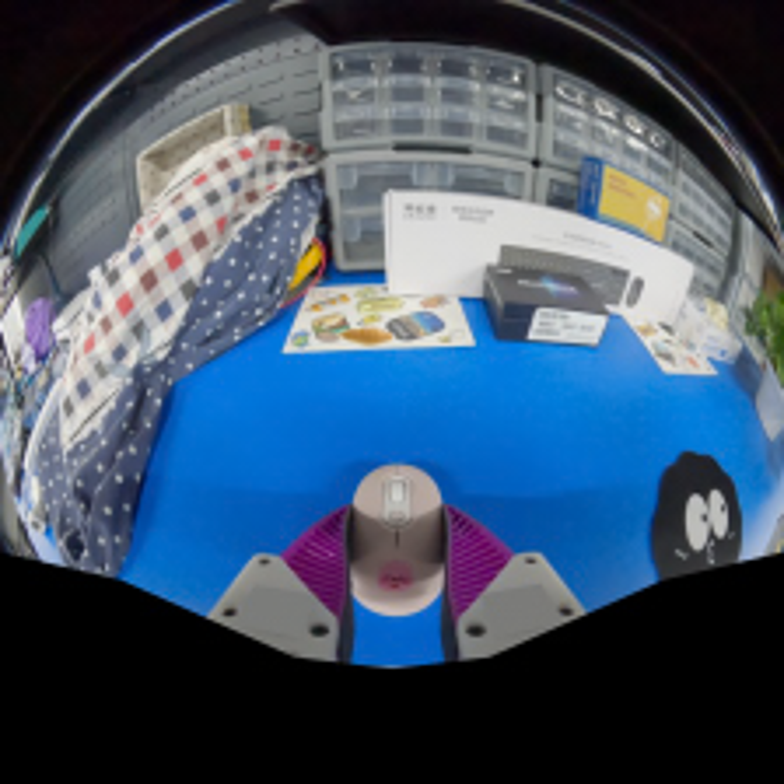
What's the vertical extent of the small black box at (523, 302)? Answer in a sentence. I'd say 5.5 centimetres.
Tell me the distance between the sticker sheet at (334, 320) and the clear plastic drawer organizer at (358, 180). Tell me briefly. Straight line: 20.0 centimetres.
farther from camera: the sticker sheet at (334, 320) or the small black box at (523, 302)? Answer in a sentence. My answer is the sticker sheet.
